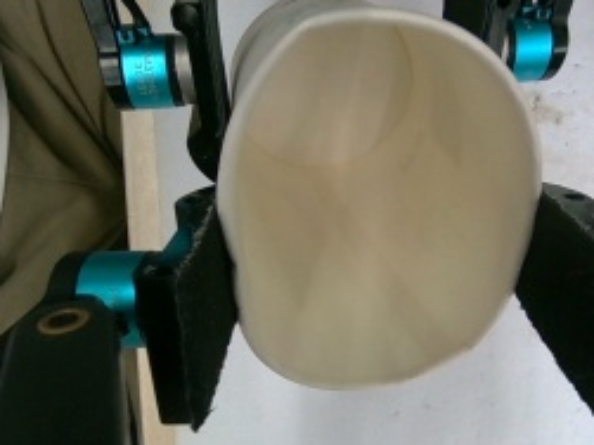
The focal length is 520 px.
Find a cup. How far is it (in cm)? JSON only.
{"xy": [377, 183], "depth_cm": 13.6}
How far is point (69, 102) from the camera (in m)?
0.32
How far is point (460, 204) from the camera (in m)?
0.11
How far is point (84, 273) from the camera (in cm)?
7.3
